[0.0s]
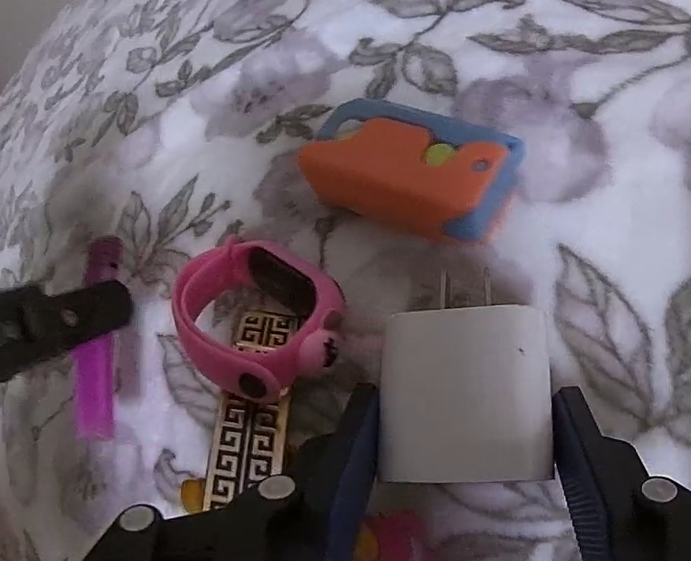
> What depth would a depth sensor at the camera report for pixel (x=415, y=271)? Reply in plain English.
Close to 15.3cm.
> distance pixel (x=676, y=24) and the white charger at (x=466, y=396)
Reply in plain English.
Around 17.3cm.
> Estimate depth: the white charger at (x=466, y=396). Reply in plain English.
Maybe 10.5cm.
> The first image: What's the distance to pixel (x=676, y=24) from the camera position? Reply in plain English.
Pixel (x=676, y=24) sits about 14.3cm away.
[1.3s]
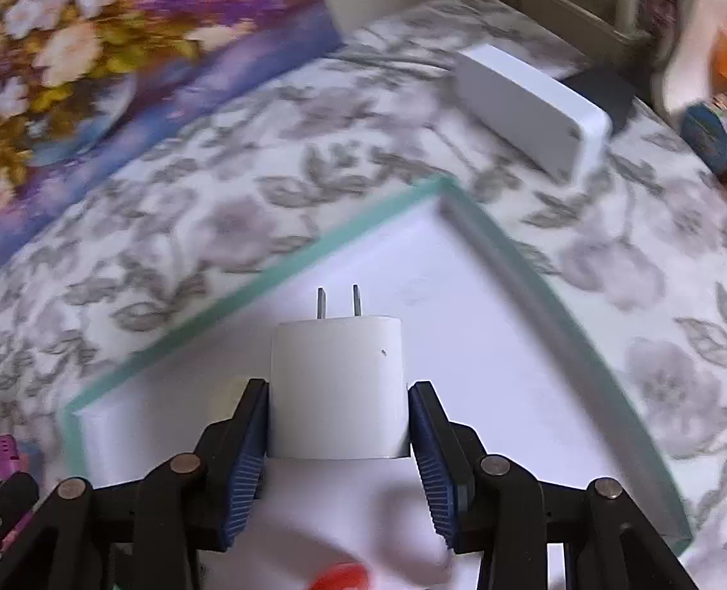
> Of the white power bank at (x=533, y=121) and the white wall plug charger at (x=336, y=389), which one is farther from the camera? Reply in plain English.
The white power bank is farther.
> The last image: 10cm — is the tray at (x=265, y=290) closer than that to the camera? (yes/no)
no
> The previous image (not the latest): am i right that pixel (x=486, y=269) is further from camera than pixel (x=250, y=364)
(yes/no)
yes
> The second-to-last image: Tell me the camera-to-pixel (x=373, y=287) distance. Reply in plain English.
I'd say 15.8cm.
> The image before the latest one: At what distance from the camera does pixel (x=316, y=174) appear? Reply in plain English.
16.4cm or so.
